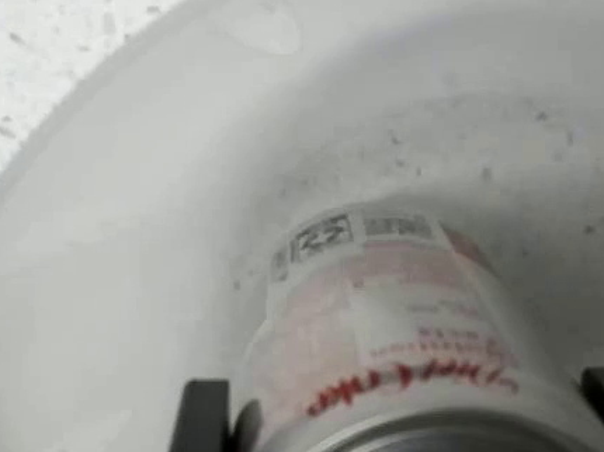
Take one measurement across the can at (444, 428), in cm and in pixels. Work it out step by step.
True size ≈ 4.9 cm
Edge pixels: (239, 438), (599, 421)
Size in pixels = √((599 - 239)² + (438 - 421)²) = 360 px
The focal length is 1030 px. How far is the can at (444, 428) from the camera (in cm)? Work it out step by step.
Distance = focal length · true size / size in pixels = 1030 · 4.9 / 360 = 14.0 cm
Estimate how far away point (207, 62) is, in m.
0.218
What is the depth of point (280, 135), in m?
0.227
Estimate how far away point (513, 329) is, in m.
0.157
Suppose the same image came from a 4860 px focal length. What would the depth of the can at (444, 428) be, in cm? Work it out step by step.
Distance = focal length · true size / size in pixels = 4860 · 4.9 / 360 = 66.2 cm
